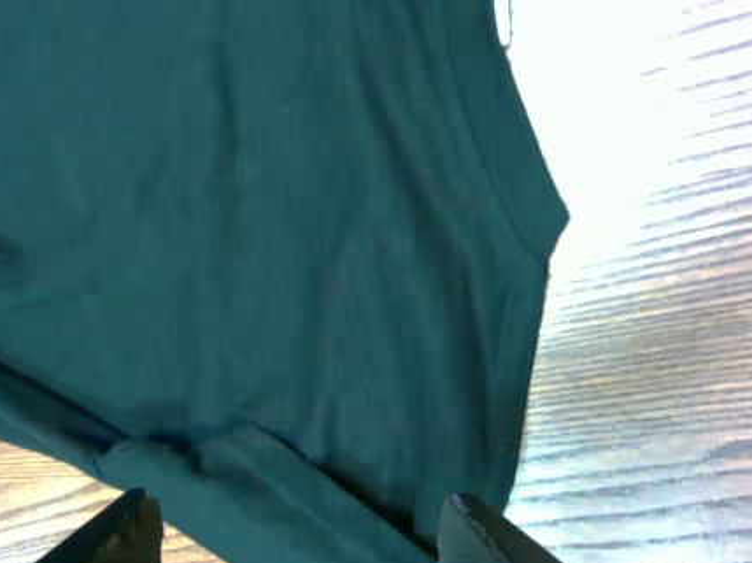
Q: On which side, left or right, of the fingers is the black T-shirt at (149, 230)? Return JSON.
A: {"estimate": "left"}
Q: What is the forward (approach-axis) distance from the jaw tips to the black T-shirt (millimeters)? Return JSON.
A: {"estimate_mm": 212}
